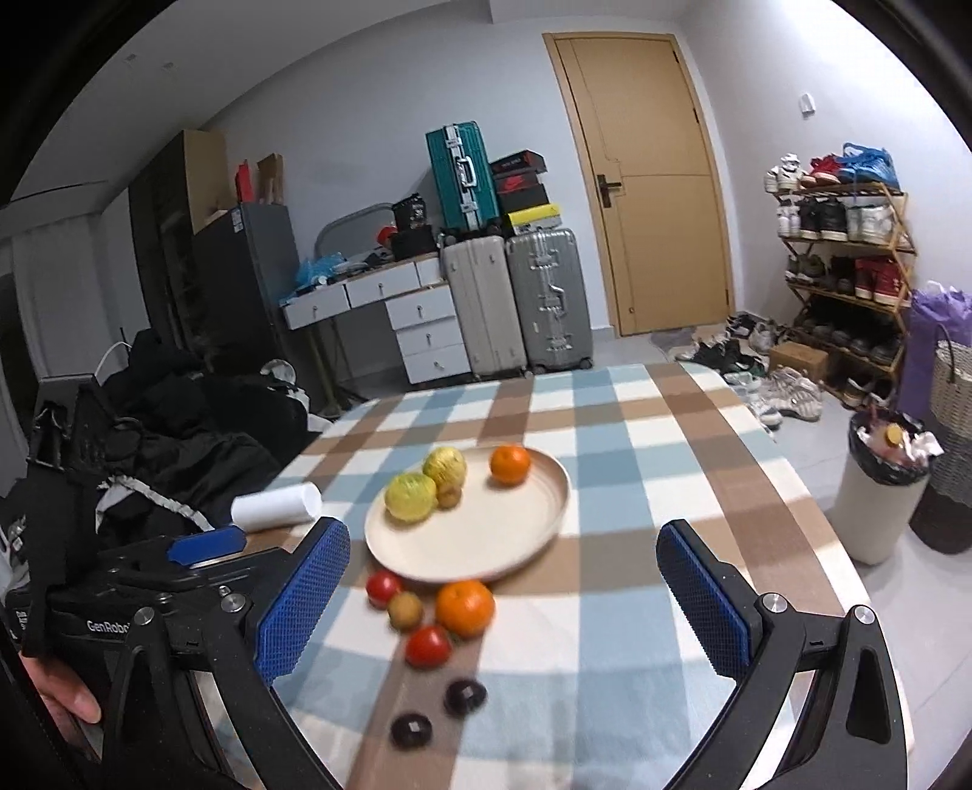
(1) Do you have the white paper roll in sight? Write 1 for yes and 0 for no.
Solution: 1
(2) Does the photo show an orange? Write 1 for yes and 0 for no.
Solution: 1
(3) Give the pixel coordinates of the cream plate.
Solution: (486, 535)
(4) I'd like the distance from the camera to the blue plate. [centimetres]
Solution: I can't answer that: there isn't a blue plate in the photo.
